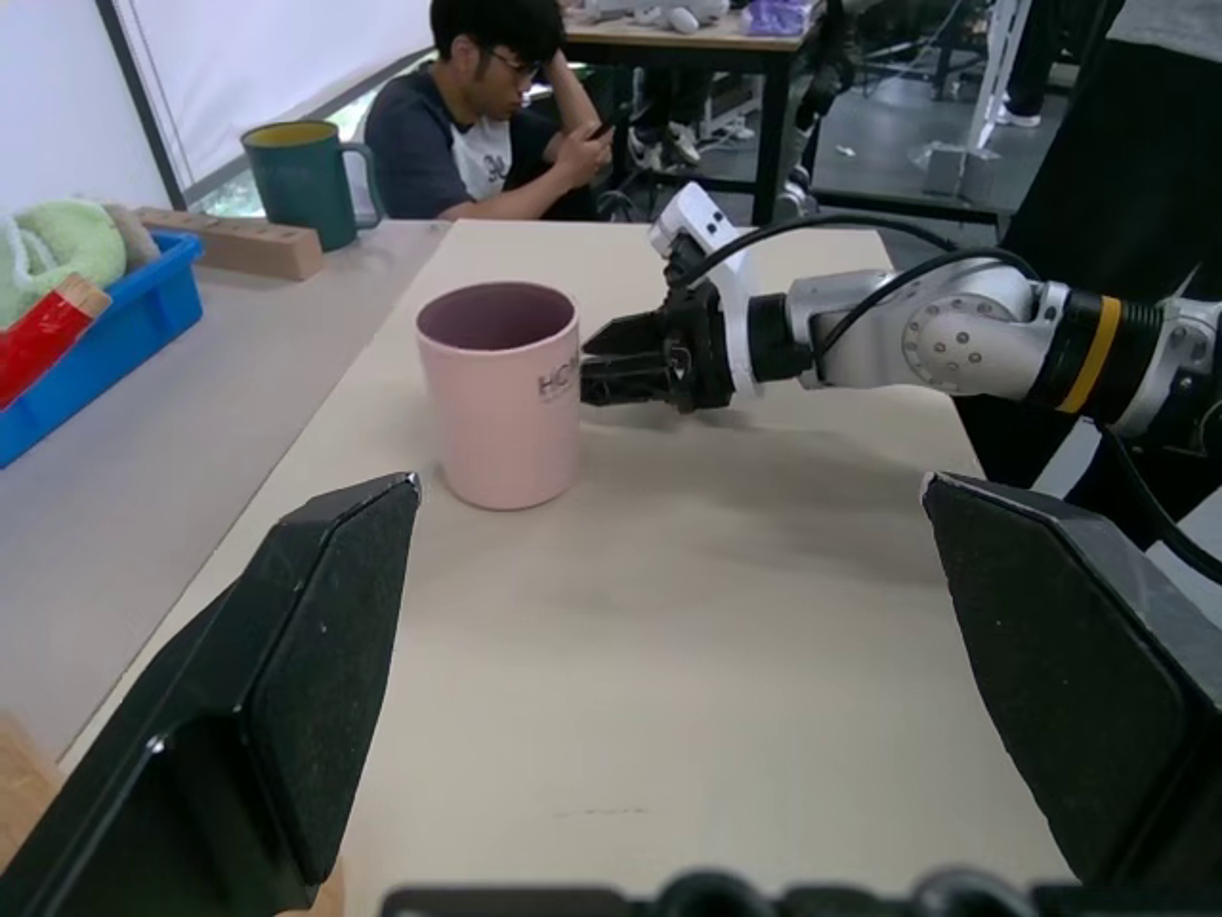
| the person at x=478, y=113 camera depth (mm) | 1290 |
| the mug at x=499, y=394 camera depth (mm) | 366 |
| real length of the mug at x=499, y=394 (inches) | 5 |
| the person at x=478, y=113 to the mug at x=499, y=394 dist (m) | 1.10 |
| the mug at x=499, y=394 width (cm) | 8 |
